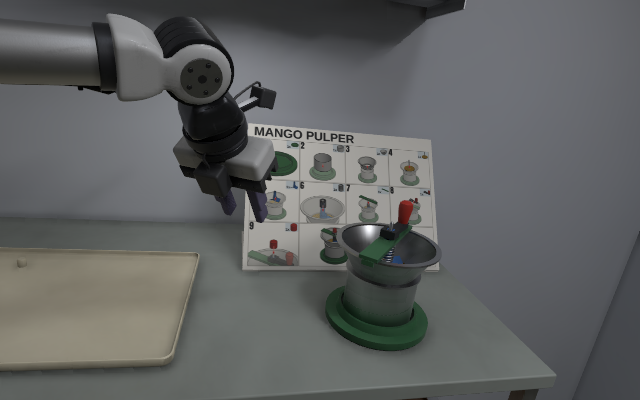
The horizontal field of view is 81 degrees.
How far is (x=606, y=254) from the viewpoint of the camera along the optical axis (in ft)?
4.080

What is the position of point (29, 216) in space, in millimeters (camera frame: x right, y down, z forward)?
(-657, 37, 851)

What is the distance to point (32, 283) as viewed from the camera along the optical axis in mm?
606

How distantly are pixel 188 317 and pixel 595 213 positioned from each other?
1.230 meters

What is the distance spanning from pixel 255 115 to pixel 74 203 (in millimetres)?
460

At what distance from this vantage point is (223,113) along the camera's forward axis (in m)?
0.376

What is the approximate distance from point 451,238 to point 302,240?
540 mm

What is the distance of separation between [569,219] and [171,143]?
116.9 centimetres

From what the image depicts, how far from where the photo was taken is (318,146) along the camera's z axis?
0.810m

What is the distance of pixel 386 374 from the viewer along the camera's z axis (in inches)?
20.07

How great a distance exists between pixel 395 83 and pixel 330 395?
715 mm

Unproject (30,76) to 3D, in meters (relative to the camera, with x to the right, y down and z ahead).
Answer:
(-0.220, -0.094, 0.286)

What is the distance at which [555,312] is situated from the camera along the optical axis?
1283 mm

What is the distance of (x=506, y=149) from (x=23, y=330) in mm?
1105

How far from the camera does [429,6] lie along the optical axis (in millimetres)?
862

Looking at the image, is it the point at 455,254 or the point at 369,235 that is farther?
the point at 455,254

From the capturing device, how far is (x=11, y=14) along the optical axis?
0.728 meters

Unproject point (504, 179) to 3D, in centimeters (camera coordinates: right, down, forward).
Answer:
(52.5, -5.8, 107.1)

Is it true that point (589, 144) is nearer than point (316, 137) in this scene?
No

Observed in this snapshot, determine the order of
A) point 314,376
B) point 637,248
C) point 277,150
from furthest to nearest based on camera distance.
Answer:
1. point 637,248
2. point 277,150
3. point 314,376

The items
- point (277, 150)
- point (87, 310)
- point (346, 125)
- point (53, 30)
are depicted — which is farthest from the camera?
point (346, 125)

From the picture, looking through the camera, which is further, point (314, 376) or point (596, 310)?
point (596, 310)

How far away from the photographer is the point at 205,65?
1.084 ft
